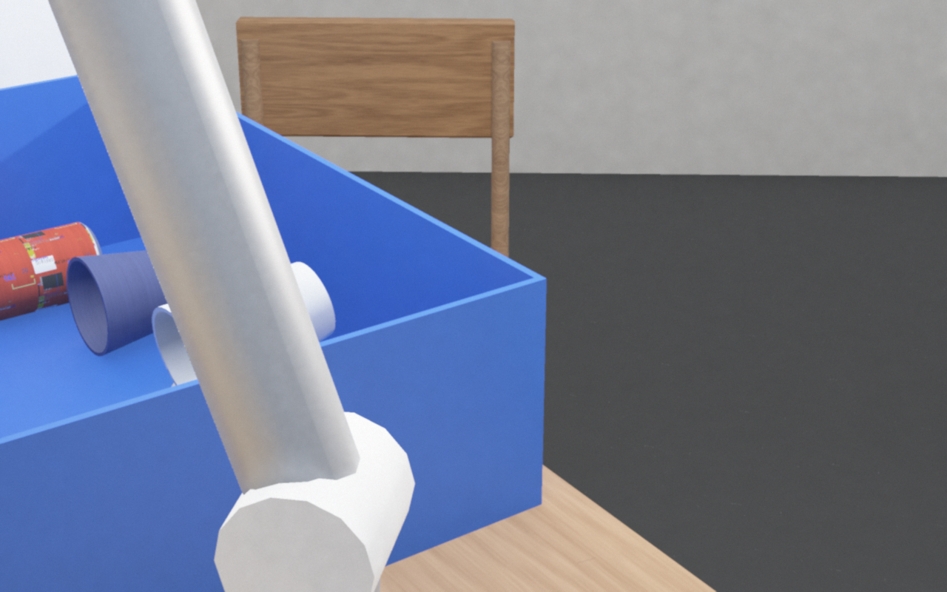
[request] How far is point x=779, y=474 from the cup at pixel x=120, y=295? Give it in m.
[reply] 1.80 m
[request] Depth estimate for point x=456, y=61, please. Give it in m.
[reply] 2.40 m
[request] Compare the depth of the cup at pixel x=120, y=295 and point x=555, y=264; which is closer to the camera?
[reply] the cup at pixel x=120, y=295
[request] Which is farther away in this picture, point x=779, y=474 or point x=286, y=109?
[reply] point x=779, y=474
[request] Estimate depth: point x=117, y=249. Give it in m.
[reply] 1.49 m
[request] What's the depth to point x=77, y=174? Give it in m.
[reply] 1.45 m
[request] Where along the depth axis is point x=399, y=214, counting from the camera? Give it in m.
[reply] 1.14 m
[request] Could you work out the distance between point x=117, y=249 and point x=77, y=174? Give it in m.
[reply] 0.08 m
